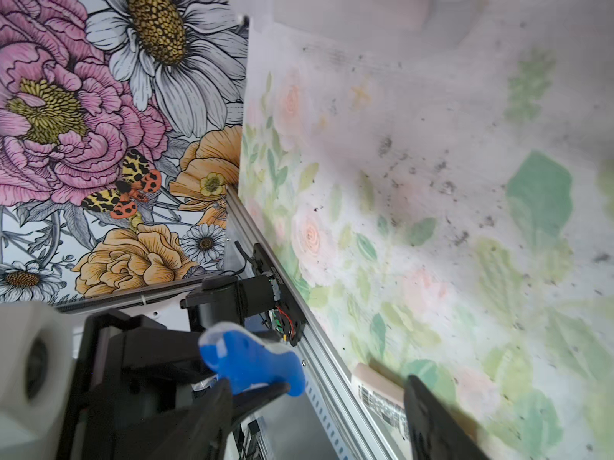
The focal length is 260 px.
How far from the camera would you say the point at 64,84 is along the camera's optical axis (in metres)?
0.429

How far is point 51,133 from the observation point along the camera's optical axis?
452 mm

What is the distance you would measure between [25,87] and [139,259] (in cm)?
35.5

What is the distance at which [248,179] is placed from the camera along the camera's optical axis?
21.32 inches

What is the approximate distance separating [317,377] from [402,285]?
23.4cm

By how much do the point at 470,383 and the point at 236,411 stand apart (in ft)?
0.600

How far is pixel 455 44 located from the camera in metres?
0.181

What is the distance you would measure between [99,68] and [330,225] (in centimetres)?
44.8

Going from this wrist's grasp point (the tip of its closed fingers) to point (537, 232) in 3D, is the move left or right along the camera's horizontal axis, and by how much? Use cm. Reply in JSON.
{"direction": "right", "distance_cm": 13.7}

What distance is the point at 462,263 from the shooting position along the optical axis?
192mm

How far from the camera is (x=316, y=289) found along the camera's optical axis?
0.374 metres

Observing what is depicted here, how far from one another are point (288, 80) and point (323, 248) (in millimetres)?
226

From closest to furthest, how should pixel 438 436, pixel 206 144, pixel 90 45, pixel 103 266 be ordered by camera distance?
pixel 438 436 → pixel 90 45 → pixel 206 144 → pixel 103 266

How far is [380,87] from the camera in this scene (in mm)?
239

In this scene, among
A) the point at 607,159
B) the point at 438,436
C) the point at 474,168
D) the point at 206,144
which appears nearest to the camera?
the point at 438,436

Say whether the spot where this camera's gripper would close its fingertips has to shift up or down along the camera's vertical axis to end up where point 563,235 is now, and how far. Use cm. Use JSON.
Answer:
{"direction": "up", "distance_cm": 5.1}

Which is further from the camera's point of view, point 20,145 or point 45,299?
point 45,299

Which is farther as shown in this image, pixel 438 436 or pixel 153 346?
pixel 153 346

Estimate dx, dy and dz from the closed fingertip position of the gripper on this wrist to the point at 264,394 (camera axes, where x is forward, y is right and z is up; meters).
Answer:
(0.039, -0.026, -0.026)

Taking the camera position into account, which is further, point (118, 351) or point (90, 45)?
point (90, 45)

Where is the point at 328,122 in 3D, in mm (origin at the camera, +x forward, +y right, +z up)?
(308, 26, 117)

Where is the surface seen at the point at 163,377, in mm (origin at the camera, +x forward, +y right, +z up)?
(153, -85, -82)

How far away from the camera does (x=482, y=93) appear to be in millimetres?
170

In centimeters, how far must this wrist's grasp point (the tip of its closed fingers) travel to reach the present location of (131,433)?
9.9

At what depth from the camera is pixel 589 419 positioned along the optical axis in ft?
0.458

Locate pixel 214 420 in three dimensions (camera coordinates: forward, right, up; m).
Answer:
(0.077, -0.028, -0.054)

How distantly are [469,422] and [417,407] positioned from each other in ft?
0.601
